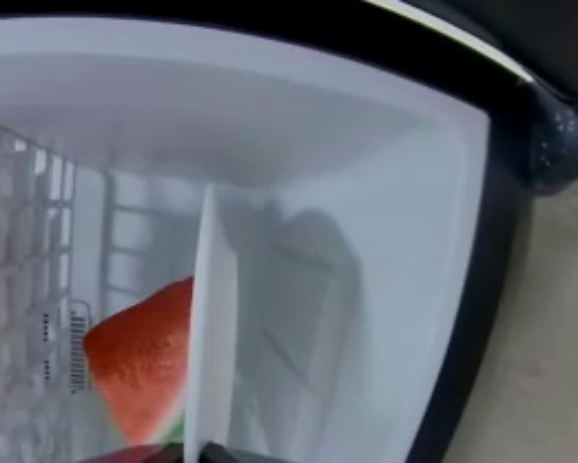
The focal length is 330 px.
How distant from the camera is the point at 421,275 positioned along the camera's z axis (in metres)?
0.11

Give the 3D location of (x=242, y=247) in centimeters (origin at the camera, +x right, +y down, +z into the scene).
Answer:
(-4.0, 1.3, 28.9)

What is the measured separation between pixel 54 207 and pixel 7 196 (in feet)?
0.24

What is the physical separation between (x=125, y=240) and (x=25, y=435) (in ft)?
0.57

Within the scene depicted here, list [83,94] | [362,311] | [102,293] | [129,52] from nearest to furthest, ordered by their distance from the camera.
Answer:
[129,52]
[83,94]
[362,311]
[102,293]

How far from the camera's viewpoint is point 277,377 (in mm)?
207

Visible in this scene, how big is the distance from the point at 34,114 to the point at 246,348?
233 mm

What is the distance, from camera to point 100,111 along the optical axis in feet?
0.37

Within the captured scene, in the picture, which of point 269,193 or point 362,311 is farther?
point 269,193

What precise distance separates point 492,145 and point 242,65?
8.0 cm

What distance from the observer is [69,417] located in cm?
24.4

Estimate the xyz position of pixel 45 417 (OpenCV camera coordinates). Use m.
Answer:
(-0.180, 0.140, 0.184)

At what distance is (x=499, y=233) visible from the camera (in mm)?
109

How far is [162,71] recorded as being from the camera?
8.2cm

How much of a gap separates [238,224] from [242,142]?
0.14m

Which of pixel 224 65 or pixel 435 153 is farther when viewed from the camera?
pixel 435 153

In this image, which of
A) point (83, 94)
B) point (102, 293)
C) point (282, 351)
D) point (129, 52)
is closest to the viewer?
point (129, 52)

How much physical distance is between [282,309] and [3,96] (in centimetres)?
18.7

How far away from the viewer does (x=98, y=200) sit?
0.831 feet

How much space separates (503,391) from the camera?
12.3cm

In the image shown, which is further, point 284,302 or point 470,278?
point 284,302

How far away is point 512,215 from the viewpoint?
110 millimetres

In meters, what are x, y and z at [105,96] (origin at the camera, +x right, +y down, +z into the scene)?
(-0.057, -0.047, 0.097)
